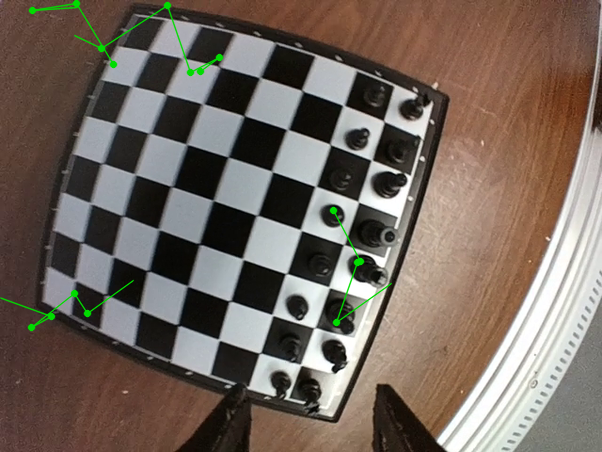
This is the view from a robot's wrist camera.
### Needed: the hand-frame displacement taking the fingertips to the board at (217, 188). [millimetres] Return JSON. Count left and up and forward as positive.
{"left_mm": 66, "up_mm": 29, "forward_mm": 141}

